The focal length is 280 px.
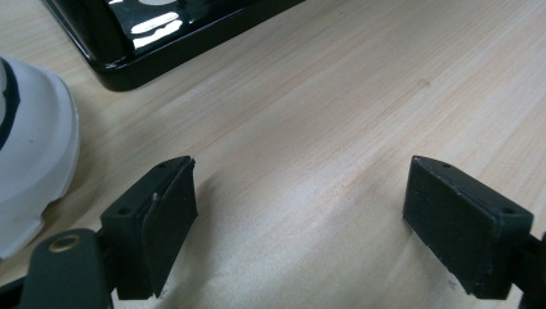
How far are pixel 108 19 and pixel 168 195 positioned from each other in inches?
3.28

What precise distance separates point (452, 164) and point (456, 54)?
0.069m

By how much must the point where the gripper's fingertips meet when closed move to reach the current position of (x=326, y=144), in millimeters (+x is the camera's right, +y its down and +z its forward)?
(13, -12, 5)

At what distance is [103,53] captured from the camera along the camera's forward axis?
0.385 ft

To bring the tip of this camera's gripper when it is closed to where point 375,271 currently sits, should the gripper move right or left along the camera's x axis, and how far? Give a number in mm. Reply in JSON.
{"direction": "right", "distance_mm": 25}

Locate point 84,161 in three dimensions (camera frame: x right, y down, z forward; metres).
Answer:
(-0.077, 0.003, 0.112)

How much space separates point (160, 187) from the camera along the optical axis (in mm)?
71

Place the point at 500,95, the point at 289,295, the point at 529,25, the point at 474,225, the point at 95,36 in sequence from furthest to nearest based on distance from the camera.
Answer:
the point at 529,25, the point at 500,95, the point at 95,36, the point at 289,295, the point at 474,225

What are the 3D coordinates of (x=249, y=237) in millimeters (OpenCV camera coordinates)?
(-9, 29, 99)

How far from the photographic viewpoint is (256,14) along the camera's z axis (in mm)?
151

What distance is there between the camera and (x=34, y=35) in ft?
0.485

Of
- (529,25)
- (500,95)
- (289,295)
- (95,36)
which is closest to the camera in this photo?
(289,295)

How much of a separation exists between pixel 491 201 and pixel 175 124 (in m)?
0.112

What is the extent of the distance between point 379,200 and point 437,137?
0.139 ft

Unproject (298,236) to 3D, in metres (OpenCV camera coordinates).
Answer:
(0.009, 0.029, 0.100)

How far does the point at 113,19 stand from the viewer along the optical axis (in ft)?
0.366

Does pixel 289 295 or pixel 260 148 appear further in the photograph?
pixel 260 148

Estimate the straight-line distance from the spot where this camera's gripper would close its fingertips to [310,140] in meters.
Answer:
0.016

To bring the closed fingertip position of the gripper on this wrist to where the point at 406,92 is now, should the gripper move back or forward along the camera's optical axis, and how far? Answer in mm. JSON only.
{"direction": "forward", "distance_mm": 20}

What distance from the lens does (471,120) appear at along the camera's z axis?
0.126m

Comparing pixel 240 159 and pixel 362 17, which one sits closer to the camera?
pixel 240 159

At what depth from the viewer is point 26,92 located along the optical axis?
0.088 m

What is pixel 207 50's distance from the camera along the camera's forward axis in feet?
0.474

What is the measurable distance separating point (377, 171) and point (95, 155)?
11.5 centimetres

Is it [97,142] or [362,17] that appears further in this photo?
[362,17]

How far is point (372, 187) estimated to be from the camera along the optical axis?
0.109 m
